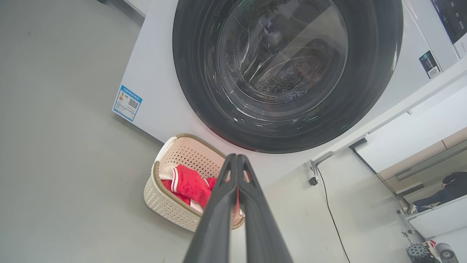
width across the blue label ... 6.7 centimeters.
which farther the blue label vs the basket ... The blue label.
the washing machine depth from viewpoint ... 47.5 centimeters.
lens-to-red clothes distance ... 44.6 centimeters.
